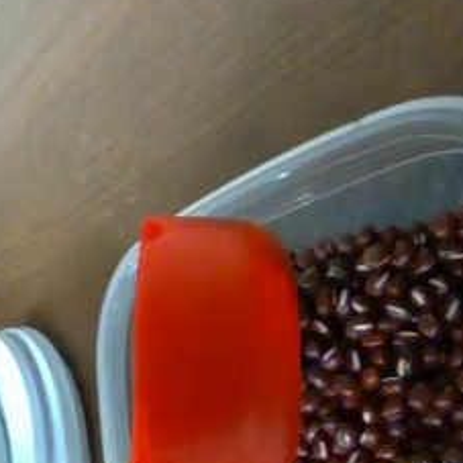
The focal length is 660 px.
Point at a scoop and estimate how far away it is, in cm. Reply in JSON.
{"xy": [217, 315], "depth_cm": 10.8}
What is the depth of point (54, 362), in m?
0.391
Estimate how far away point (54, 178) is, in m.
0.438
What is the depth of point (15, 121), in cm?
49.6
